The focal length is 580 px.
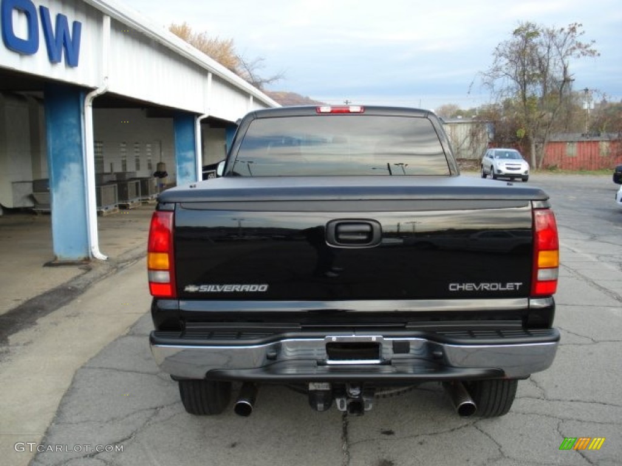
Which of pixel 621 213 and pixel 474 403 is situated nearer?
pixel 474 403

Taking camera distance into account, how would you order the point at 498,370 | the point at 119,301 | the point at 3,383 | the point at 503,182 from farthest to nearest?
the point at 119,301 > the point at 3,383 > the point at 503,182 > the point at 498,370

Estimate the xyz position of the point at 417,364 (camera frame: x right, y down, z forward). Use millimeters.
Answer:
(535, 660, 2908)

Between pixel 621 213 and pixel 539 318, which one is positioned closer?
pixel 539 318

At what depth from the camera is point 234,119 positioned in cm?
1955

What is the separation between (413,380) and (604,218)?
1384 cm

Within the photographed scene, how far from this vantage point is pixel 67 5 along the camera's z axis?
7.50 metres

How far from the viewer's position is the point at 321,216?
2.94 m

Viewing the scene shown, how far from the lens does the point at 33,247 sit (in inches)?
395

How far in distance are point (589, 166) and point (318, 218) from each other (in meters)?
49.3

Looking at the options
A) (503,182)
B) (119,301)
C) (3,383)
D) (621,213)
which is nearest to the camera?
(503,182)

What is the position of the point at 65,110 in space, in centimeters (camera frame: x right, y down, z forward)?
(-354, -176, 836)

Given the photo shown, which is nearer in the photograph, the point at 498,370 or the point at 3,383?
the point at 498,370

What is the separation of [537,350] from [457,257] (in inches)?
23.7

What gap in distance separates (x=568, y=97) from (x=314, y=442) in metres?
49.8

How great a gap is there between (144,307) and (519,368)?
15.4ft

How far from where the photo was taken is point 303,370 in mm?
2881

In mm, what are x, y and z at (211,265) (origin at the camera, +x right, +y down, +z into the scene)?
(-511, 166, 2965)

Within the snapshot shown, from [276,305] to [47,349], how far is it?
3.15 m

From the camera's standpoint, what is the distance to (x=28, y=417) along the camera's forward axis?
3820mm

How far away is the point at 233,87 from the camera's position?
1920cm

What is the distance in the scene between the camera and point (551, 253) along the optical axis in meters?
2.97

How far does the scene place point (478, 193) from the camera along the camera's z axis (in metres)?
2.97
